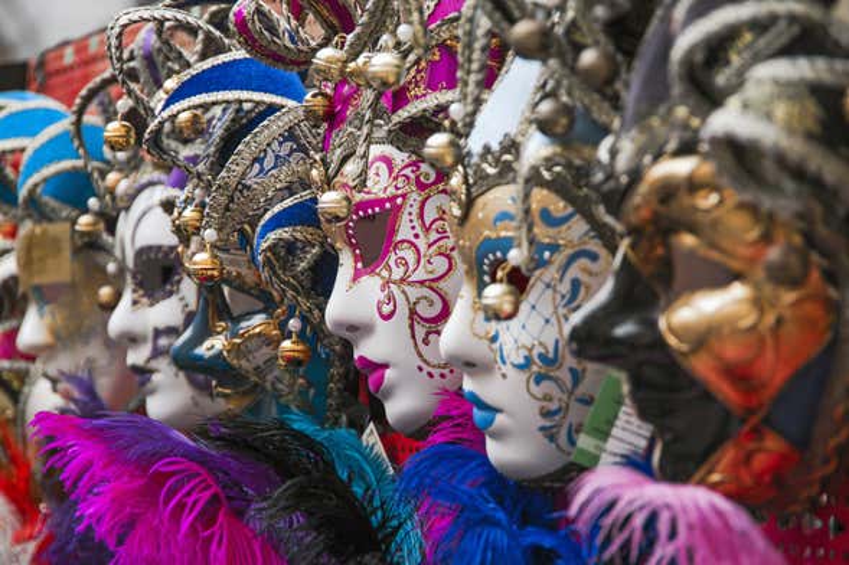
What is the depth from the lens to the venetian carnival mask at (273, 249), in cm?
298.6
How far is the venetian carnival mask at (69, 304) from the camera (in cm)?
341.9
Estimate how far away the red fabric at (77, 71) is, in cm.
420.4
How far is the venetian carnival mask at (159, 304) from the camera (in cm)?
314.7
